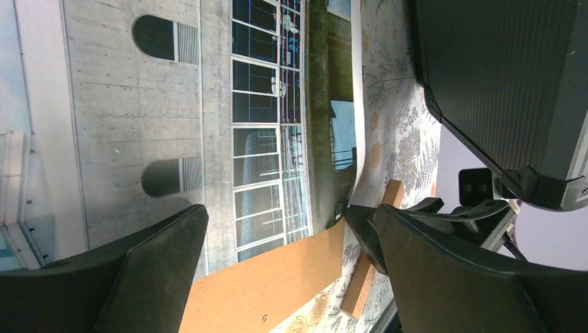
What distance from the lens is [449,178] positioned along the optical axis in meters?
0.649

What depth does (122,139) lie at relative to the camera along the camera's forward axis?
11.8cm

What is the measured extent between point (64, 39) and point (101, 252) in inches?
2.90

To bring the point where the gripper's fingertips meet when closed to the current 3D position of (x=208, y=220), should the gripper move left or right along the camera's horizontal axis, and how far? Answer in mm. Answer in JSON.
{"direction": "left", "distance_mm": 44}

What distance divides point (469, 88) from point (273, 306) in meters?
0.253

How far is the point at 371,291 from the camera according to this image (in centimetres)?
37.7

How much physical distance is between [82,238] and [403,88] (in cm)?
37.2

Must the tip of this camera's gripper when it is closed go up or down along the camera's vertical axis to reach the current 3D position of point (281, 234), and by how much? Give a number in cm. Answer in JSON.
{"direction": "down", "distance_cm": 2.6}

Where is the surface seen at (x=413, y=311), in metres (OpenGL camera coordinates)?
(0.041, -0.050, -0.103)

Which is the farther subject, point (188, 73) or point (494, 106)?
point (494, 106)

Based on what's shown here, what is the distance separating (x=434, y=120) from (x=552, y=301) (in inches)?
21.49

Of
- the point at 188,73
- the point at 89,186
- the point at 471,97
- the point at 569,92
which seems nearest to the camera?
the point at 89,186

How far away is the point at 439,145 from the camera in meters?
0.588

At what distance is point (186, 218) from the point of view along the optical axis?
0.403 ft

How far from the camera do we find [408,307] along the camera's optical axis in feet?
0.354

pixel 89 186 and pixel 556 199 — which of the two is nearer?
pixel 89 186

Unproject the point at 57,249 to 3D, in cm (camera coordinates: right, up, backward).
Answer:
(-8.5, -2.8, -10.5)

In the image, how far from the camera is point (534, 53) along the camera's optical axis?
0.604 feet

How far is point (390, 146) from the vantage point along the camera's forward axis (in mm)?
369

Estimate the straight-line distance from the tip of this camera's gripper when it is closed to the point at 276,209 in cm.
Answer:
5.3

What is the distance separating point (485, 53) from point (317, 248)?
0.207 metres

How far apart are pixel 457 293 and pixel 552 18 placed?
0.590 feet

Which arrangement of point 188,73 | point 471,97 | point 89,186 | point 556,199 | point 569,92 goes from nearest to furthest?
point 89,186 < point 188,73 < point 569,92 < point 556,199 < point 471,97

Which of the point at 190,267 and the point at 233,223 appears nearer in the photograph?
the point at 190,267

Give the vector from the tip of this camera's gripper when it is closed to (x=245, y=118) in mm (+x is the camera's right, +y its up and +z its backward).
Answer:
(-26, 47, -19)

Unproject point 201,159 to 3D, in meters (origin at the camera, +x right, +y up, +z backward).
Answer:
(-0.047, 0.005, -0.149)

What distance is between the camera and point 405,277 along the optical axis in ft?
0.362
